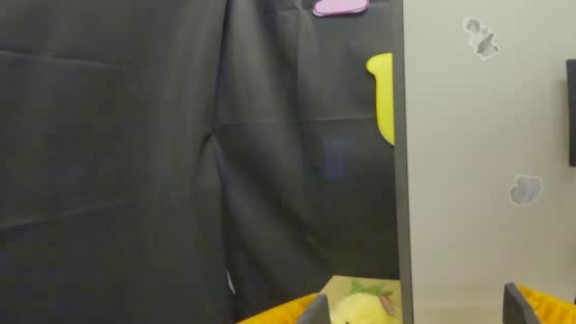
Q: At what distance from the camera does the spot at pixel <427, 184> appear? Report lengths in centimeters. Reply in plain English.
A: The spot at pixel <427, 184> appears at a camera distance of 41.4 cm.
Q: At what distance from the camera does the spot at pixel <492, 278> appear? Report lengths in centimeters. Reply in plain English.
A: The spot at pixel <492, 278> appears at a camera distance of 38.7 cm.
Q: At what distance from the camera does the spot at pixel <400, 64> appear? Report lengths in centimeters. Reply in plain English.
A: The spot at pixel <400, 64> appears at a camera distance of 40.6 cm.
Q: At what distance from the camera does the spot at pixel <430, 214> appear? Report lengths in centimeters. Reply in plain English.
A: The spot at pixel <430, 214> appears at a camera distance of 41.8 cm.
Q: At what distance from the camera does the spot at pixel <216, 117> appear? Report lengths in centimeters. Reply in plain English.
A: The spot at pixel <216, 117> appears at a camera distance of 111.5 cm.
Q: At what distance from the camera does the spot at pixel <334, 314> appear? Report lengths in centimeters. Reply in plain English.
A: The spot at pixel <334, 314> appears at a camera distance of 59.6 cm.
